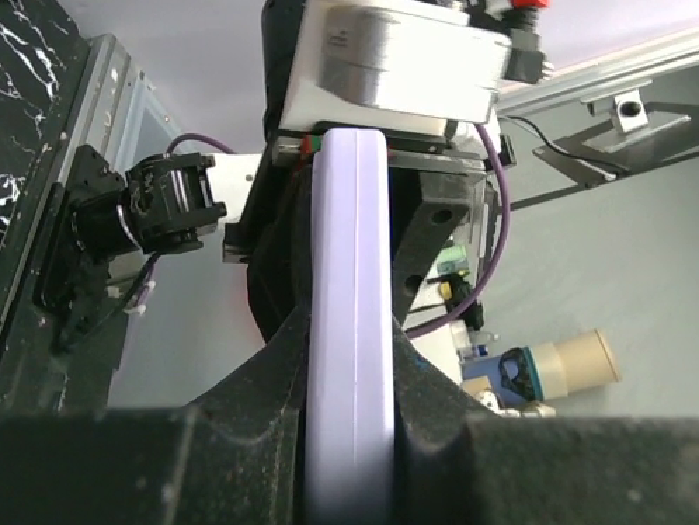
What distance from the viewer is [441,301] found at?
268.1 cm

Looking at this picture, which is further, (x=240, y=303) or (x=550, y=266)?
(x=550, y=266)

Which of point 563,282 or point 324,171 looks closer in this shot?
point 324,171

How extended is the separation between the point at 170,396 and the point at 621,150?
0.667m

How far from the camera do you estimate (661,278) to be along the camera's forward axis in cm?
264.3

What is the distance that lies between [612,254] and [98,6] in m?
2.714

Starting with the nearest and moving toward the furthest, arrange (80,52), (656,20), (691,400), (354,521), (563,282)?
(354,521) < (80,52) < (656,20) < (691,400) < (563,282)

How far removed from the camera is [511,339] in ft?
8.909

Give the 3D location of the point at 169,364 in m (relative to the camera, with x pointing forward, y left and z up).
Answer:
(0.633, 0.207, -0.116)

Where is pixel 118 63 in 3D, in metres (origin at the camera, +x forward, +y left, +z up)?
(0.689, 0.294, 0.253)

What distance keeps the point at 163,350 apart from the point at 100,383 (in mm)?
118

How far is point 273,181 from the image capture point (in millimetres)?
203

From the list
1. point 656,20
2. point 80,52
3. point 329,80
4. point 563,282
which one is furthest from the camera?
point 563,282

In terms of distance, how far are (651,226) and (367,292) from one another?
3144mm

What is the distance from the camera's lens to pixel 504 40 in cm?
13.5

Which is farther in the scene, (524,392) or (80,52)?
(524,392)

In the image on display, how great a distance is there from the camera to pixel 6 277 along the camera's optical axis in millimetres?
445

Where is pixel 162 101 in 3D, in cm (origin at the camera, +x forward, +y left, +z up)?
(78.2, 27.0, 23.1)

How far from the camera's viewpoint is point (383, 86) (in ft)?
0.444

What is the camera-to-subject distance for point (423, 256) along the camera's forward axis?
20.2 centimetres

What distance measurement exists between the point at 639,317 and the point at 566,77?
7.023ft

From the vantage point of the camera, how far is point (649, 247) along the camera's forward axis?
9.031 feet

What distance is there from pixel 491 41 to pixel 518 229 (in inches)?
119.98
